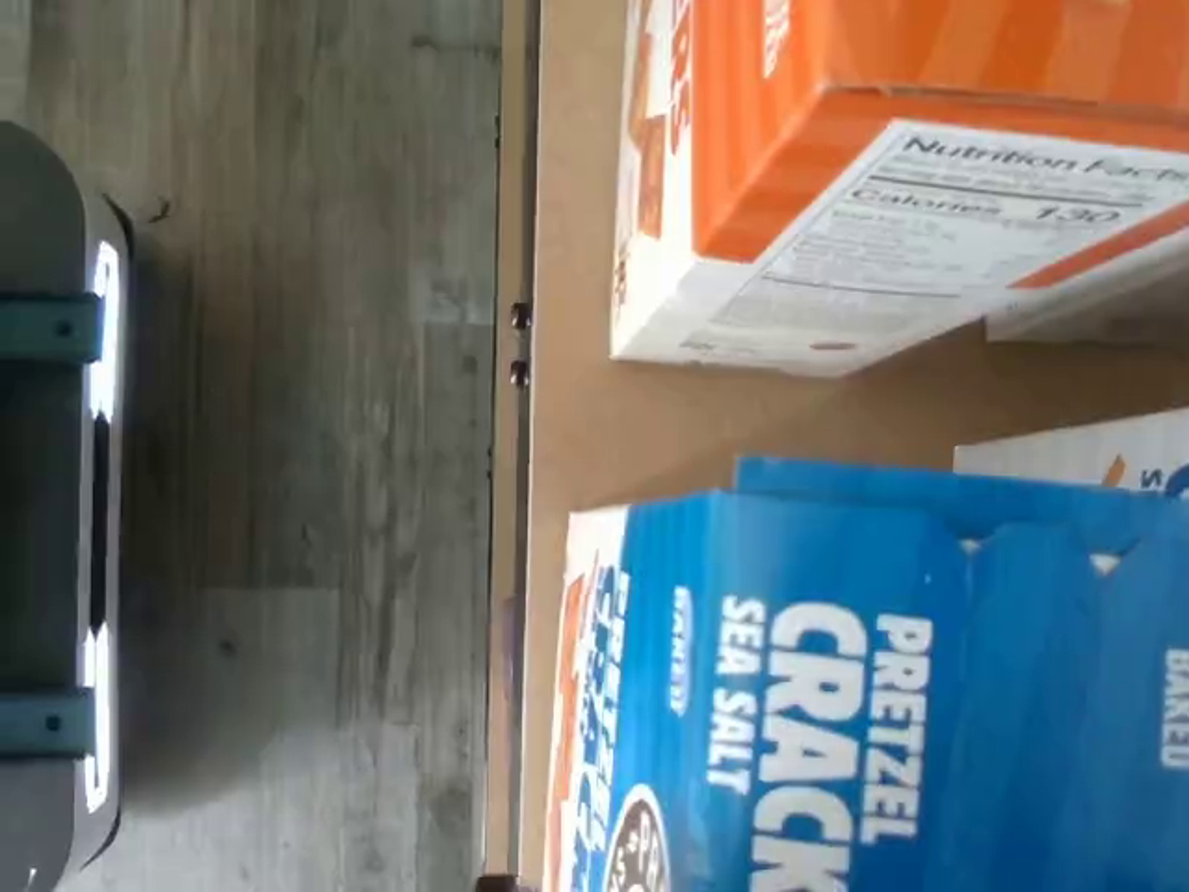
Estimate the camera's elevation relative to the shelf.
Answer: The camera is at 0.34 m.
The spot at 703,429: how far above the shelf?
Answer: Its height is 0.00 m.
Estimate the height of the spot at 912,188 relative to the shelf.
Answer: It's 0.18 m up.
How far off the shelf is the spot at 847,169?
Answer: Its height is 0.19 m.
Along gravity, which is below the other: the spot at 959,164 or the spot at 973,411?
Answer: The spot at 973,411 is lower.
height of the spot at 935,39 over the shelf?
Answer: Its height is 0.21 m.
